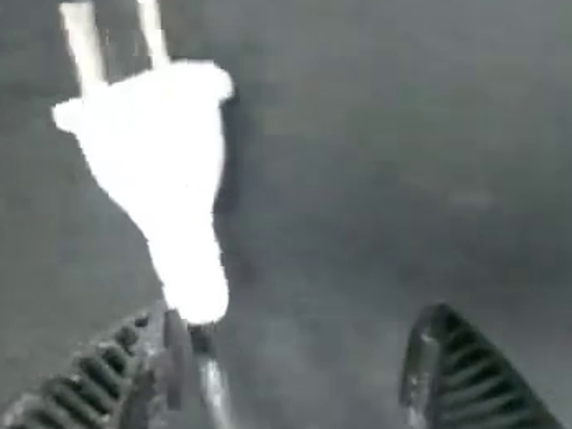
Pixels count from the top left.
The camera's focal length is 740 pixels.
How far are pixel [153, 272] and the plug at [150, 158] from each other? A rough figure will do.

0.03 m

Would pixel [316, 18] be more than 0.2 m from the camera in this shot?
a: No
b: Yes

a

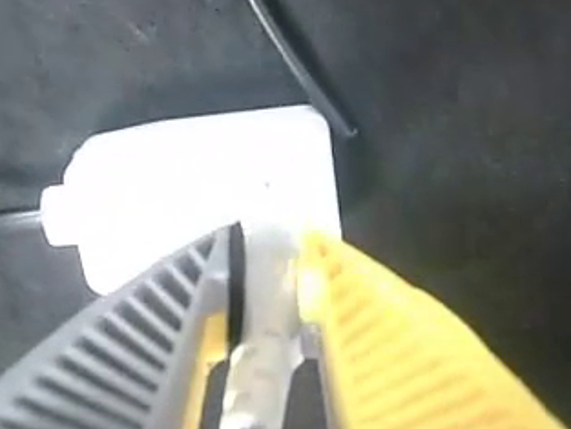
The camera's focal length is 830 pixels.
How far are the small white two-prong plug at [261, 364] and the white outlet socket at [197, 188] from each other?
a: 0.04 m
b: 0.02 m

a

Would pixel [520, 327] be more than 0.3 m from the camera in this shot?
a: No
b: Yes

a

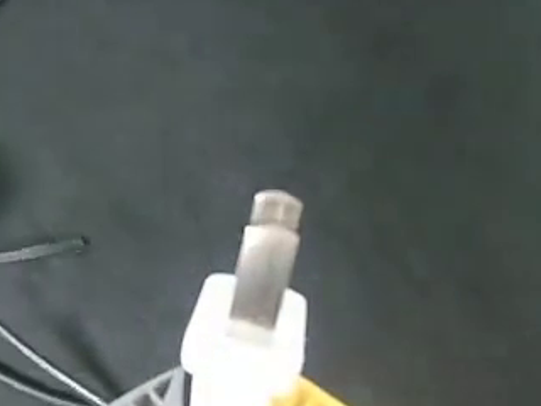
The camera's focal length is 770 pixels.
How far are pixel [235, 198] and the white two-prong plug at [240, 356] from each other?
a: 0.27 m
b: 0.39 m
c: 0.19 m
d: 0.13 m

c

Would the white two-prong plug at [240, 356] be more than 0.06 m from the camera in this shot?
a: Yes
b: No

a

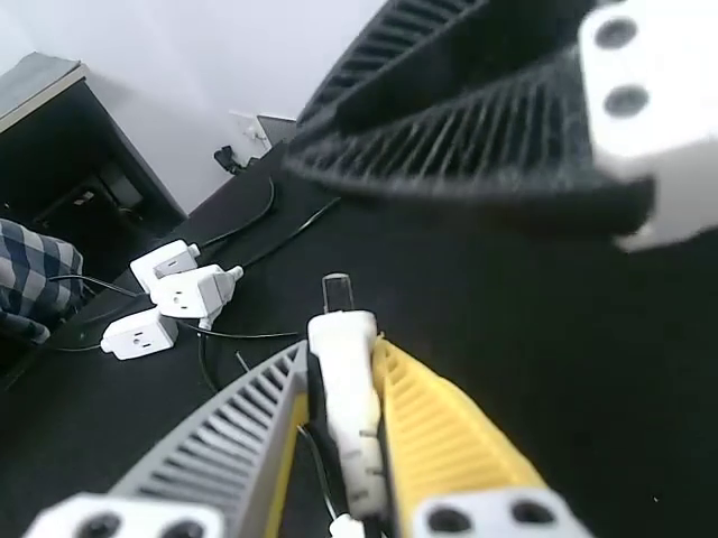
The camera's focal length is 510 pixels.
How far are the white two-prong plug at [347, 387] and pixel [97, 34] from each other?
a: 1.54 m
b: 0.34 m
c: 0.72 m
d: 3.28 m

a

Would pixel [97, 34] be more than 3 m from the camera in this shot?
a: Yes
b: No

b

